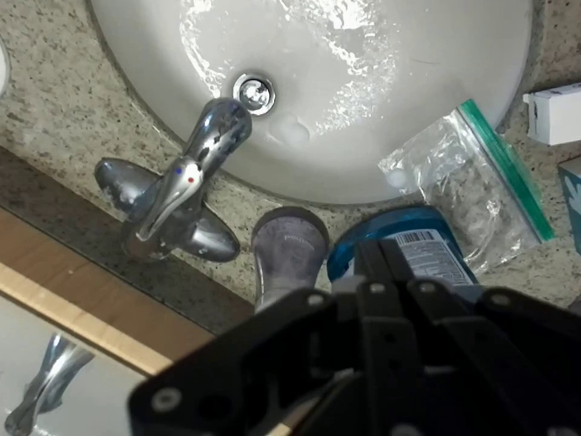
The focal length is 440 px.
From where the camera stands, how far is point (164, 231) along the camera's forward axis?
1.179ft

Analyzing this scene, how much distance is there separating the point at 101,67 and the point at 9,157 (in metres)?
0.13

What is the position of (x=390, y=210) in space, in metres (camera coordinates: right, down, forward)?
(0.100, -0.008, 0.444)

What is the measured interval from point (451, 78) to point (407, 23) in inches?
2.48

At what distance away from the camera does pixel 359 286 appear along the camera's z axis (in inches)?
5.12

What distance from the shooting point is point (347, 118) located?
0.42 metres

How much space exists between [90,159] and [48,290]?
0.15 meters

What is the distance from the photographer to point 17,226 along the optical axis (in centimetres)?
36.3

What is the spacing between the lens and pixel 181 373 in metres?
0.09

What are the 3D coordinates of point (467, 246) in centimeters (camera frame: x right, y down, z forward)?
(18.0, 2.9, 45.1)

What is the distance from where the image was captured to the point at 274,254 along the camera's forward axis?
404mm

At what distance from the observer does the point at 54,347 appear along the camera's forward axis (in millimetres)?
392

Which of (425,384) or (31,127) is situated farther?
(31,127)

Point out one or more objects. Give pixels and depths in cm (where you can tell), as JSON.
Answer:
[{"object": "blue bottle", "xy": [435, 257], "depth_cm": 34.1}, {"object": "pump bottle", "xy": [291, 254], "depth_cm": 39.6}, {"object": "clear plastic bag", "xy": [471, 188]}]

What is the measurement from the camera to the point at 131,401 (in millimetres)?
84

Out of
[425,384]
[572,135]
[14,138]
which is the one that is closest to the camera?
[425,384]

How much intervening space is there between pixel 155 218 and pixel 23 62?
0.21m

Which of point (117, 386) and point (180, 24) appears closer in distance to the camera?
point (180, 24)
